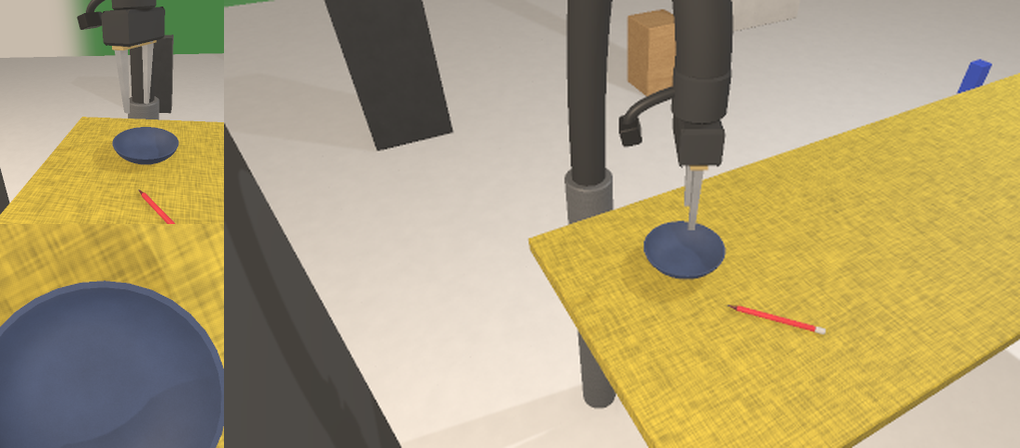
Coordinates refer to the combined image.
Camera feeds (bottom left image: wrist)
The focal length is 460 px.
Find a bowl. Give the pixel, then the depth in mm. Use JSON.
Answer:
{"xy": [97, 400], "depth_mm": 253}

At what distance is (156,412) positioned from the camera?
25.8 cm

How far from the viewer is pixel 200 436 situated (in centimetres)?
24.5

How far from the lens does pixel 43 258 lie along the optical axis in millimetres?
236

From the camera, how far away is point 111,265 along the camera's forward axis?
0.796ft

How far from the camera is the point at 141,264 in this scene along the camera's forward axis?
24.5 centimetres

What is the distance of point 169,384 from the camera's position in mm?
253
